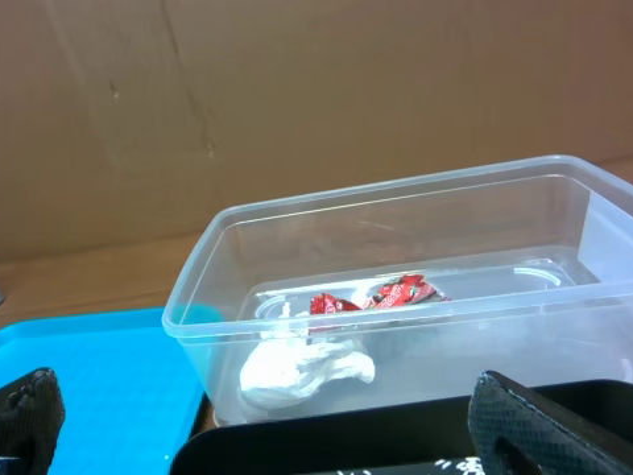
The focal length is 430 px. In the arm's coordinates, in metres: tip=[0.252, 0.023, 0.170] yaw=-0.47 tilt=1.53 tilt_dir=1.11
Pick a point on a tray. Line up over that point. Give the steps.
Tray: at (131, 389)
Going straight down, the gripper lands: below the image
Error right in the image ≈ -0.165 m
Error up in the image ≈ 0.206 m
Image right, in the arm's axes = (cos(yaw), sin(yaw)) = (cos(-0.47), sin(-0.47)) = (0.892, -0.453)
Image up, in the arm's axes = (-sin(yaw), cos(yaw)) = (0.453, 0.892)
Move = error right × image right + error up × image up = -0.165 × (0.892, -0.453) + 0.206 × (0.453, 0.892) = (-0.054, 0.258) m
Goal = tip + move = (0.252, 0.023) + (-0.054, 0.258) = (0.198, 0.281) m
Length of the move = √((-0.054)² + 0.258²) = 0.264 m
Already lined up (within 0.02 m)? 0.264 ≥ 0.02, so no
